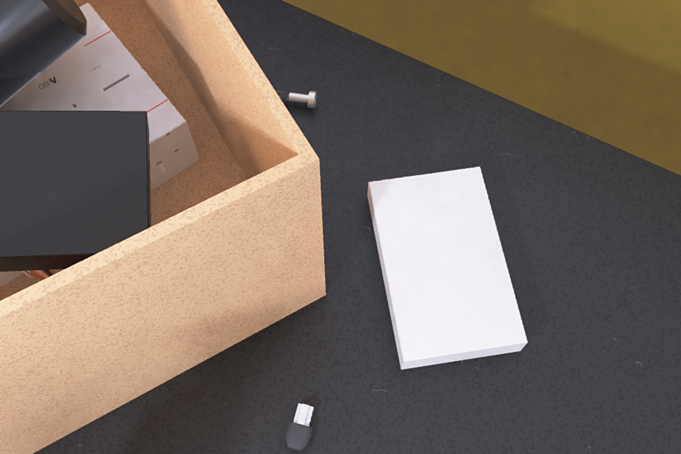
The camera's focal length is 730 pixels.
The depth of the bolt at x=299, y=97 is 26.0 inches.
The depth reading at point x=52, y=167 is 19.0 inches.
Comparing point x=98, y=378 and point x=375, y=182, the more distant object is point x=375, y=182.
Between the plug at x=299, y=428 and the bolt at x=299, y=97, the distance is 11.6 inches.
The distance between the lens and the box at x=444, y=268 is 22.6 inches.
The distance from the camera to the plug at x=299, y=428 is 21.1 inches.
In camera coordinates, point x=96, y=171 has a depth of 19.2 inches.
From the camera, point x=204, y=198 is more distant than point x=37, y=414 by 5.6 inches.
